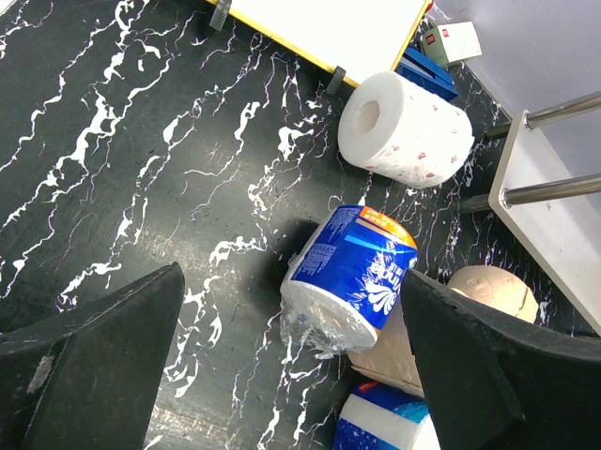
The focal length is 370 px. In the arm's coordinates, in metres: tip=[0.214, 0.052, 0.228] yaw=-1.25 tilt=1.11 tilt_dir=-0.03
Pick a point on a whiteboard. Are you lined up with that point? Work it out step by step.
Whiteboard: pixel (353, 35)
Going straight down, the gripper lands at: (157, 274)
Error right in the picture ≈ 0.187 m
Error up in the picture ≈ 0.270 m
Picture right, in the arm's axes = (cos(yaw), sin(yaw)) = (cos(-1.25), sin(-1.25)) = (0.315, -0.949)
Picture up, in the arm's axes = (-sin(yaw), cos(yaw)) = (0.949, 0.315)
Move = error right · picture right + error up · picture up = 0.187 · (0.315, -0.949) + 0.270 · (0.949, 0.315) = (0.315, -0.092) m
Goal = tip + move = (0.214, 0.052) + (0.315, -0.092) = (0.529, -0.040) m
Length of the move = √(0.315² + (-0.092)²) = 0.328 m
Lined up (within 0.02 m)? 0.328 ≥ 0.02, so no
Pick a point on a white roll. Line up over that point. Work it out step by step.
White roll: pixel (401, 133)
Going straight down, the gripper lands at: (157, 274)
Error right in the picture ≈ 0.210 m
Error up in the picture ≈ 0.143 m
Picture right, in the arm's axes = (cos(yaw), sin(yaw)) = (cos(-1.25), sin(-1.25)) = (0.315, -0.949)
Picture up, in the arm's axes = (-sin(yaw), cos(yaw)) = (0.949, 0.315)
Move = error right · picture right + error up · picture up = 0.210 · (0.315, -0.949) + 0.143 · (0.949, 0.315) = (0.202, -0.154) m
Goal = tip + move = (0.214, 0.052) + (0.202, -0.154) = (0.416, -0.102) m
Length of the move = √(0.202² + (-0.154)²) = 0.254 m
Lined up before the move (within 0.02 m)? 0.254 ≥ 0.02, so no
